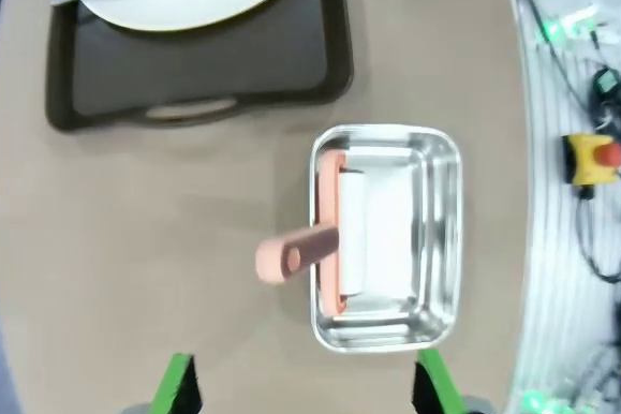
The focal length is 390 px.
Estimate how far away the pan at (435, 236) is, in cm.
32.0
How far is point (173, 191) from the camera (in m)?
0.34
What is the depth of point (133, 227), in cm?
34.3
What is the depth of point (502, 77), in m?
0.35
